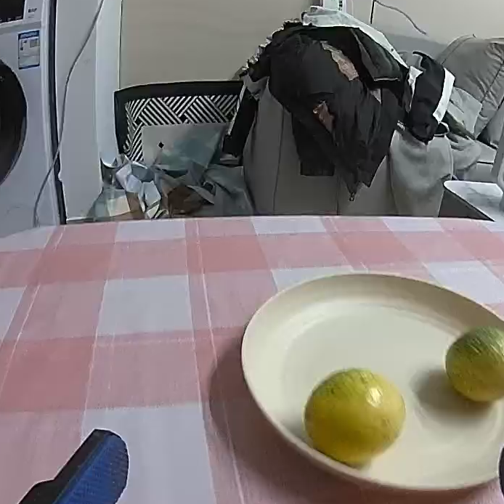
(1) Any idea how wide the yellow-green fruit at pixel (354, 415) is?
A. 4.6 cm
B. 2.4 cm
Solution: A
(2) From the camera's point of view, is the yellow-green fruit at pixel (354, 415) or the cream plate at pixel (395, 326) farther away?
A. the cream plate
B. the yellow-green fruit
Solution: A
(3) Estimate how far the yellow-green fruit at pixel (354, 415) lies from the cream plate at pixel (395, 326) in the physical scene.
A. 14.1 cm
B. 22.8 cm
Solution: A
